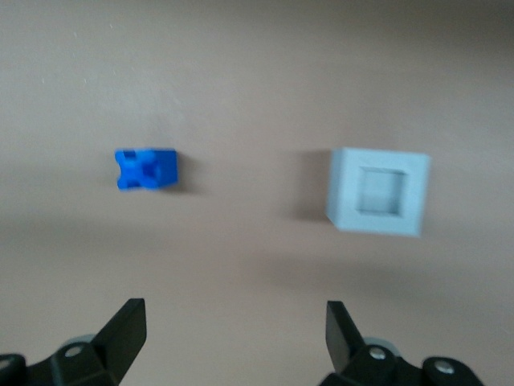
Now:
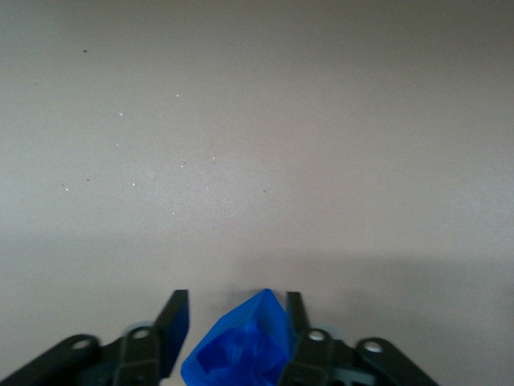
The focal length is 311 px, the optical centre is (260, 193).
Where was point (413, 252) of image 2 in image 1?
[237, 132]
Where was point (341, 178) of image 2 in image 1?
[203, 88]
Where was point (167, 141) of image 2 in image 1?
[102, 55]
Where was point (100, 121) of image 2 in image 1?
[58, 37]
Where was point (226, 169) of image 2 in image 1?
[138, 76]
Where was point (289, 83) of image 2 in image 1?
[177, 25]
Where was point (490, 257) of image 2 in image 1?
[276, 137]
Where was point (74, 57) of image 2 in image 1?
out of view
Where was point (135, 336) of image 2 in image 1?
on the gripper
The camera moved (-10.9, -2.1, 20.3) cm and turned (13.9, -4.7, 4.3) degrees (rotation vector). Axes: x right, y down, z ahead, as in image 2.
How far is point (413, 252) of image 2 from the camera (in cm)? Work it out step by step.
Match in image 1: (237, 132)
Lens distortion: small
Corrected for the turn = (237, 132) rotated by (-13.9, 4.7, -4.3) degrees = (261, 209)
Disparity in x = 261 - 413 = -152 px
Pixels from centre = 261 - 260 = 1 px
Depth = (focal length · move right - pixels from centre · move ahead) / disparity = (311 · (-10.9) - 1 · 20.3) / (-152) = (-3389.9 - 20.3) / (-152) = -3410.2 / (-152) = 22.4 cm
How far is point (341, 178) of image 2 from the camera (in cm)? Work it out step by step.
Match in image 1: (203, 88)
Lens distortion: small
Corrected for the turn = (203, 88) rotated by (-13.9, 4.7, -4.3) degrees = (227, 171)
Disparity in x = 227 - 341 = -114 px
Pixels from centre = 227 - 260 = -33 px
Depth = (focal length · move right - pixels from centre · move ahead) / disparity = (311 · (-10.9) - (-33) · 20.3) / (-114) = (-3389.9 - (-669.9)) / (-114) = -2720 / (-114) = 23.9 cm
